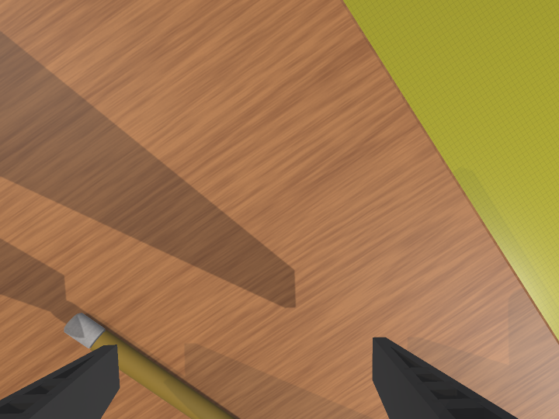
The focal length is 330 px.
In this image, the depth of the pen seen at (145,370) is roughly 139 mm.
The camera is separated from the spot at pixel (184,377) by 148 mm.
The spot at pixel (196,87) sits 140 mm from the camera.
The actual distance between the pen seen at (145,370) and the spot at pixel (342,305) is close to 88 mm.
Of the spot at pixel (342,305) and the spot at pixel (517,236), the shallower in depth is the spot at pixel (342,305).
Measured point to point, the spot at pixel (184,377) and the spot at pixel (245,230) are 72 mm apart.
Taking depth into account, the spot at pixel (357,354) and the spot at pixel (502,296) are 70 mm apart.
